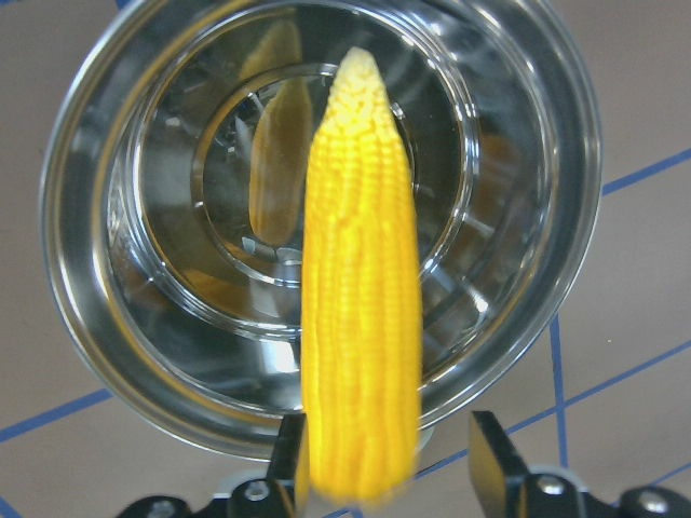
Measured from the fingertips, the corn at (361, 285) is 3 inches away.
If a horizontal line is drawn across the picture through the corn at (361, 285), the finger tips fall below it.
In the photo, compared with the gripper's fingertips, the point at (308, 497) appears lower.
